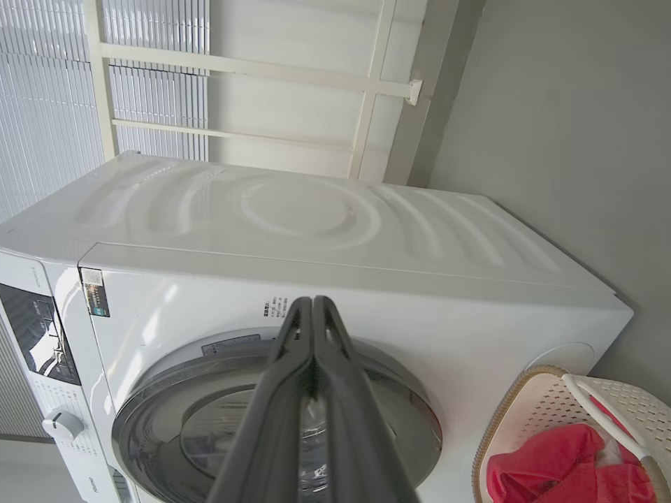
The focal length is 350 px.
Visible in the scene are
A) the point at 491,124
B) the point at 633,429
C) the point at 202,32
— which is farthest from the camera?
the point at 202,32

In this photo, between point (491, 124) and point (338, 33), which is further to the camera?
point (338, 33)

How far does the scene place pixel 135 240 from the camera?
0.40 meters

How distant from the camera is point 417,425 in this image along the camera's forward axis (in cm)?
45.6

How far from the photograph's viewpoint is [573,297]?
17.79 inches

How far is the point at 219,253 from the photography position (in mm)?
408

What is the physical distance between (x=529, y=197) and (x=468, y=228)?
0.20 metres

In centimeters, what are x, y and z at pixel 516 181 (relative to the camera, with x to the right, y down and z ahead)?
(37.4, -14.5, 74.9)

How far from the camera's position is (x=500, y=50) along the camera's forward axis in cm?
85.0

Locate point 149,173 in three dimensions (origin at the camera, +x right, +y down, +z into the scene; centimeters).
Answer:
(-34.1, -14.3, 59.8)

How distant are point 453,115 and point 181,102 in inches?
34.37

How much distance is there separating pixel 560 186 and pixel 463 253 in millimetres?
262

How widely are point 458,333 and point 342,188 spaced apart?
14.36 inches

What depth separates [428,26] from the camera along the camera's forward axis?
1094 millimetres

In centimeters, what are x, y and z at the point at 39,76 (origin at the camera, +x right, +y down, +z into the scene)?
(-97.9, -58.3, 101.7)

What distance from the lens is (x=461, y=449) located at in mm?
560

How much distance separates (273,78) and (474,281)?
3.152 ft

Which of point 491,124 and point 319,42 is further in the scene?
point 319,42

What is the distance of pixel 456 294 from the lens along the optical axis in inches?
16.44

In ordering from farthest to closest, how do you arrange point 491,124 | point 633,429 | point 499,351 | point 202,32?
point 202,32
point 491,124
point 499,351
point 633,429

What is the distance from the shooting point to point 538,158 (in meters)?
0.69

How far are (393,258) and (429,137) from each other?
0.76 m

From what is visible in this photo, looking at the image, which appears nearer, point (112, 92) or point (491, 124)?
point (491, 124)
